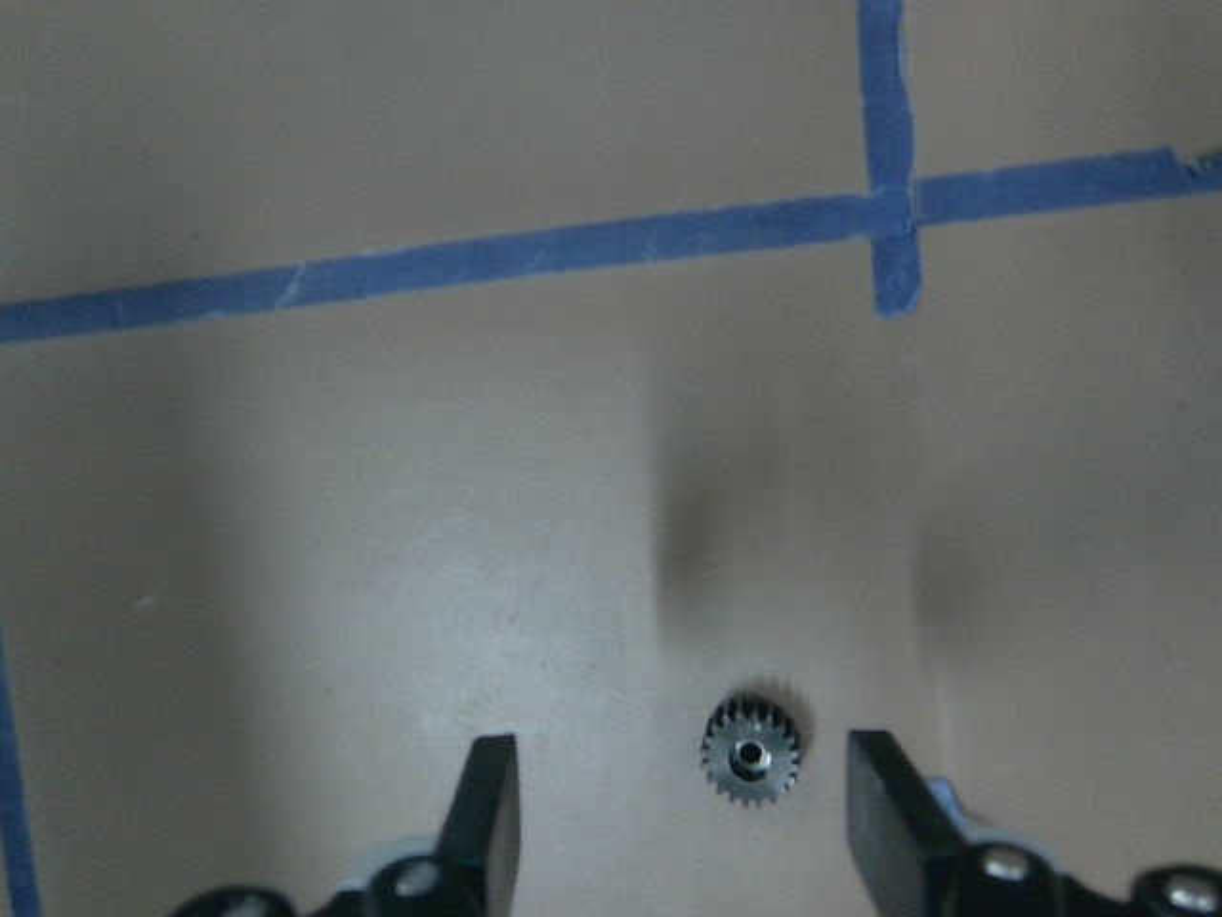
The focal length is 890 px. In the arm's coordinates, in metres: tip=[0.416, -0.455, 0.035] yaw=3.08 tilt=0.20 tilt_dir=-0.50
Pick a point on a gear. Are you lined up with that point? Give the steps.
Gear: at (753, 744)
Where the gripper would land: (702, 702)
Gap right in the picture ≈ 0.012 m
Gap up in the picture ≈ -0.009 m
Picture right, in the arm's axes = (cos(yaw), sin(yaw)) = (cos(3.08), sin(3.08)) = (-0.998, 0.062)
Picture up, in the arm's axes = (-sin(yaw), cos(yaw)) = (-0.062, -0.998)
Move = gap right · picture right + gap up · picture up = 0.012 · (-0.998, 0.062) + (-0.009) · (-0.062, -0.998) = (-0.011, 0.010) m
Target = tip + move = (0.416, -0.455) + (-0.011, 0.010) = (0.405, -0.445) m
Distance to move = √((-0.011)² + 0.010²) = 0.015 m
Lined up (within 0.02 m)? 0.015 < 0.02, so yes
